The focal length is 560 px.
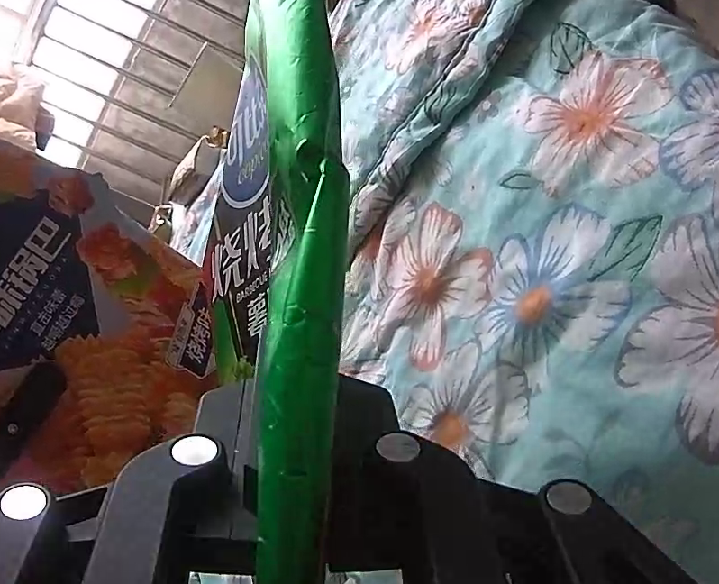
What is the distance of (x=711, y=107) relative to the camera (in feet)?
0.497

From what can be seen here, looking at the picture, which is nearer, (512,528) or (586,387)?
(512,528)

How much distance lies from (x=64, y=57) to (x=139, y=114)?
468 mm

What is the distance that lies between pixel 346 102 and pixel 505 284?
0.193m

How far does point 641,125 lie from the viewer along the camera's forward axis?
173 mm

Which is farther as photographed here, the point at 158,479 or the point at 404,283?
the point at 404,283

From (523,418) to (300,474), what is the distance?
12.7 centimetres

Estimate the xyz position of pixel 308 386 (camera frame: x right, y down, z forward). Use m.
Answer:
(-0.007, 0.013, 0.074)

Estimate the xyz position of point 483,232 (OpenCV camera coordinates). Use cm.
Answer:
(5.2, -2.4, 22.9)

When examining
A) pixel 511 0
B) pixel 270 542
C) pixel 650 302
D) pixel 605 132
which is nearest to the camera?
pixel 270 542

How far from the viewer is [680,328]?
142mm

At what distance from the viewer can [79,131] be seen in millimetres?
2368

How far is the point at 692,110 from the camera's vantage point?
156 mm

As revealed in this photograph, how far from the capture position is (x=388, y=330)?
262mm

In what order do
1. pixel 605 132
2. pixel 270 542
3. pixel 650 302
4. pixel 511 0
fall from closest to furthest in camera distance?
pixel 270 542
pixel 650 302
pixel 605 132
pixel 511 0

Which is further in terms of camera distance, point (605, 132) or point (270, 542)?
point (605, 132)

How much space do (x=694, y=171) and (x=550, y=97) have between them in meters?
0.081

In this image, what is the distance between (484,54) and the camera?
0.246 m

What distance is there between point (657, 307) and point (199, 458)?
0.135m

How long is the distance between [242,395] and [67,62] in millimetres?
2600

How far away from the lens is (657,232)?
0.158 m

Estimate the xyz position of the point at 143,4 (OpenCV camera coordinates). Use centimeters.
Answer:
(-91.8, -123.2, 202.9)

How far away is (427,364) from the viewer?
234 mm
